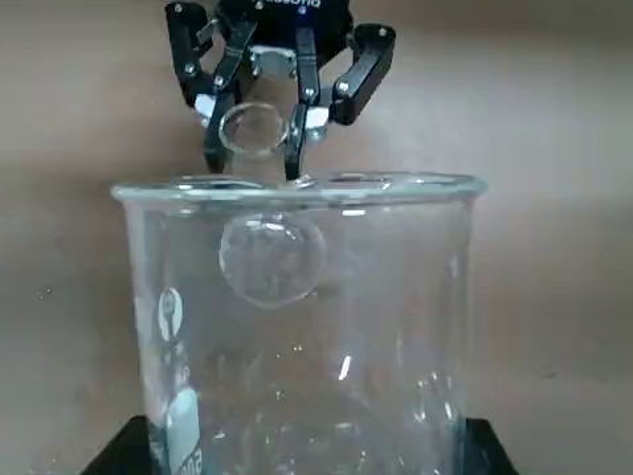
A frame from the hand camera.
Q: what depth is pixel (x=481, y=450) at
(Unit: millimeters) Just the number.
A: 115
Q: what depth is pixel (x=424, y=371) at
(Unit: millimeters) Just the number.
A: 306
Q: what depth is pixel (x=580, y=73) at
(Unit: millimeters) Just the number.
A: 539
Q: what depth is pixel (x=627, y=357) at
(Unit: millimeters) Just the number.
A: 401
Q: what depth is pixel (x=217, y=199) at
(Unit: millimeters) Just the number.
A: 244
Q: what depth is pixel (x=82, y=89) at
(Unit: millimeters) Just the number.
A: 488
